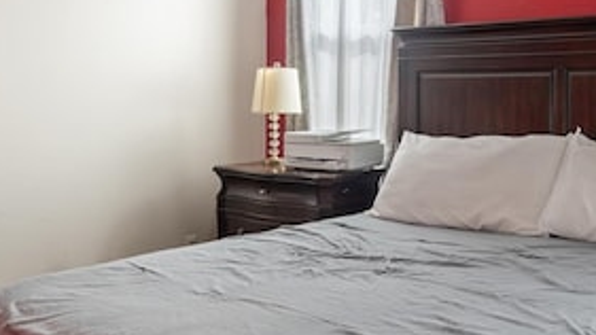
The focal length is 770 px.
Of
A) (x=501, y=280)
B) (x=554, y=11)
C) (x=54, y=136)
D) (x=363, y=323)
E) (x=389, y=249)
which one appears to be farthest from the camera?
(x=54, y=136)

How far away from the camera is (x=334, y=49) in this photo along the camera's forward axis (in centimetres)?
416

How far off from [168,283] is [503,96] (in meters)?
1.74

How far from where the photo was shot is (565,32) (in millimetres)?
2962

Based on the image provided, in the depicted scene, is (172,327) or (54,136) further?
(54,136)

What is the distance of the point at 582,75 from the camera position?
2.92 m

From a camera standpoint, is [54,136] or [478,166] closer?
[478,166]

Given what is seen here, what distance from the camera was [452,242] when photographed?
8.19 ft

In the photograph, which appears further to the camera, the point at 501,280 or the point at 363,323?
the point at 501,280

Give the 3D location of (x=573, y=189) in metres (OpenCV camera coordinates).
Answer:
(0.94, 0.08, 2.52)

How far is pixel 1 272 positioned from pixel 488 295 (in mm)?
2622

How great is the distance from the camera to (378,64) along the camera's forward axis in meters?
3.94

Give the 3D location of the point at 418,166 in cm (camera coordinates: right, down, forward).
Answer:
(48, 0, 300)

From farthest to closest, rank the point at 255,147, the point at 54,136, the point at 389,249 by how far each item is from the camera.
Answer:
the point at 255,147 > the point at 54,136 > the point at 389,249

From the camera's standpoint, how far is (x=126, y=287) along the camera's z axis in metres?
2.05

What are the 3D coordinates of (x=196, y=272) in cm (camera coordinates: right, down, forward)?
(-27, 29, 219)

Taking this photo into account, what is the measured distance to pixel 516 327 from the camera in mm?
1572

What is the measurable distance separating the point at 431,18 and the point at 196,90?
145 cm

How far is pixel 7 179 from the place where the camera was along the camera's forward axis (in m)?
3.73

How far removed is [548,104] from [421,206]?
707 millimetres

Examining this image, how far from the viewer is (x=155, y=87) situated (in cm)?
421

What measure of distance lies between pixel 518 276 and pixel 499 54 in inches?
57.4

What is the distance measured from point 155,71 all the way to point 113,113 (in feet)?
1.08
